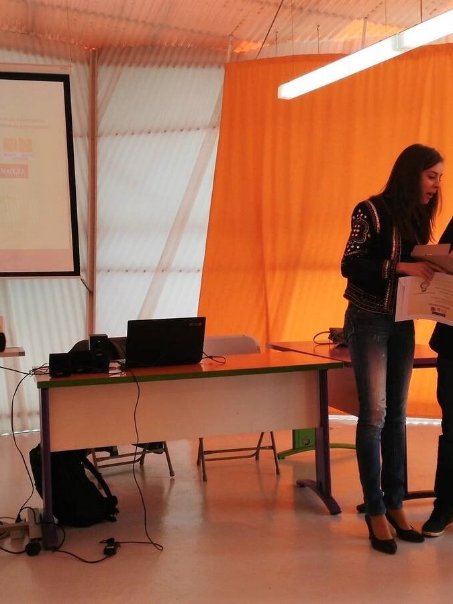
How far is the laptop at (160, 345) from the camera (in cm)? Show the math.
Edge pixels: (126, 344), (204, 340)
Actual size ≈ 37.1 cm
Apparent size = √((204 - 126)² + (344 - 340)²) = 78 px
Focal length ≈ 760 px
Distance = focal length × actual size / apparent size = 760 × 37.1 / 78 = 361.5 cm
